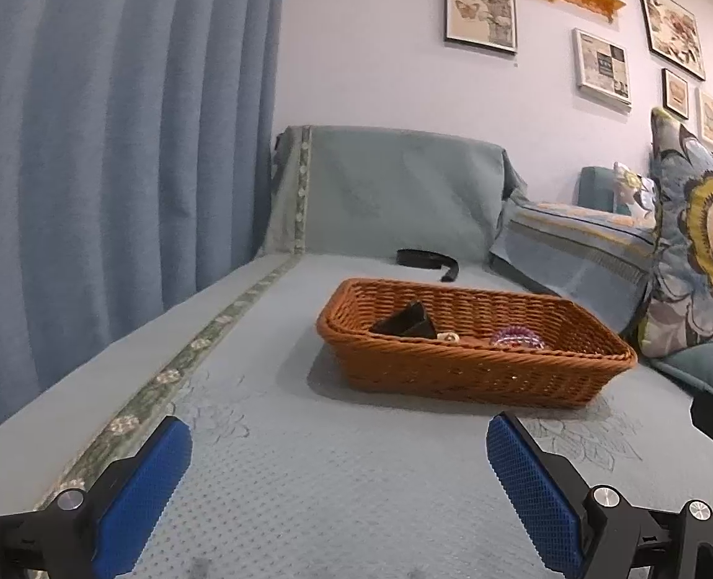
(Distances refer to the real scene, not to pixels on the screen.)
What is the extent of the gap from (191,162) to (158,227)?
0.589 feet

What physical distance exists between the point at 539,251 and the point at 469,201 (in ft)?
1.232

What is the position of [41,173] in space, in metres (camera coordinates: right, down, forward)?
(-0.399, -0.158, 0.347)

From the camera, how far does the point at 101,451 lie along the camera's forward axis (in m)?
0.207

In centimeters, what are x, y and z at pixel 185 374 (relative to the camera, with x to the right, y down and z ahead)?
(-16.4, 8.1, 33.5)

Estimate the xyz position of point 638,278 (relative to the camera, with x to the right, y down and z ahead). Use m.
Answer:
(0.479, -0.027, 0.519)

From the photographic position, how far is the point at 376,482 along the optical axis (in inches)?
8.46

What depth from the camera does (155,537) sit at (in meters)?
0.149

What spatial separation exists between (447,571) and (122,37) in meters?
0.786

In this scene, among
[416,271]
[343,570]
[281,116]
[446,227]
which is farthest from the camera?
[281,116]

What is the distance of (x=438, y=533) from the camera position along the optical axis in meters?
0.173

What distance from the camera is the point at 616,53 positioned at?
3.907 feet

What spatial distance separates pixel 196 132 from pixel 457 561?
0.842 meters

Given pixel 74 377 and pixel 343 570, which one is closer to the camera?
pixel 343 570

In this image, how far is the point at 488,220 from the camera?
121.6 centimetres

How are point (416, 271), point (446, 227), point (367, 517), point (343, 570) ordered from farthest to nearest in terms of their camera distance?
point (446, 227) → point (416, 271) → point (367, 517) → point (343, 570)

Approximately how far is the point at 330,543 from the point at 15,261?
44.7cm

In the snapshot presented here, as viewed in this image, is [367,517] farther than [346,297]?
No

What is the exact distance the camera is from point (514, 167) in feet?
4.511

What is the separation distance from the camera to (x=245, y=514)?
0.583 feet

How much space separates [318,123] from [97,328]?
114.4cm

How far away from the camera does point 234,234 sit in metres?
1.095

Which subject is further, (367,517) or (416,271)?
(416,271)
